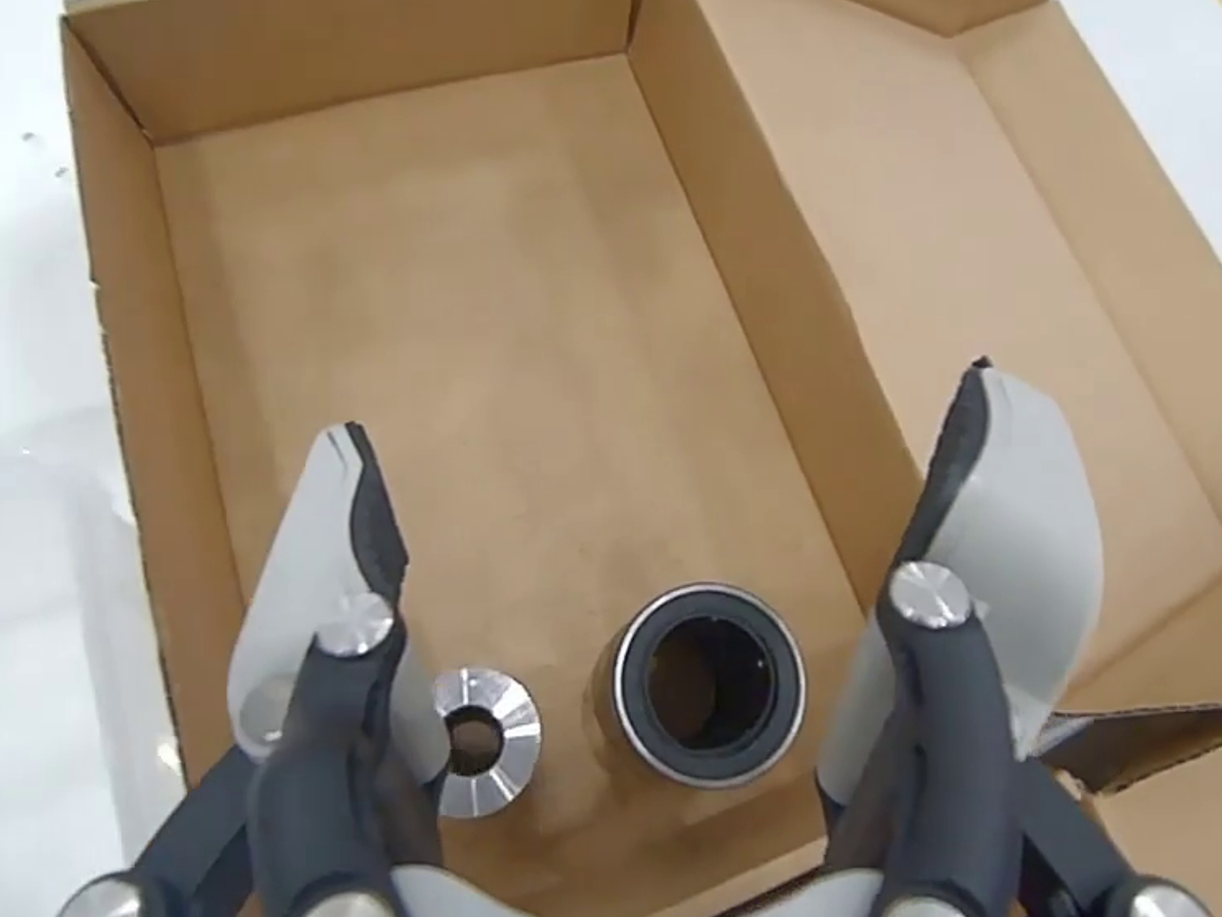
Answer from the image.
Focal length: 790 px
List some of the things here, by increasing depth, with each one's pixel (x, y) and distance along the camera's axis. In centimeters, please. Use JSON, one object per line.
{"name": "silver metal ring", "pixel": [769, 628], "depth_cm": 21.1}
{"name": "silver metal ring", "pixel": [495, 694], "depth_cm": 21.2}
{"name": "black cylindrical part", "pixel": [707, 684], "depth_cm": 25.2}

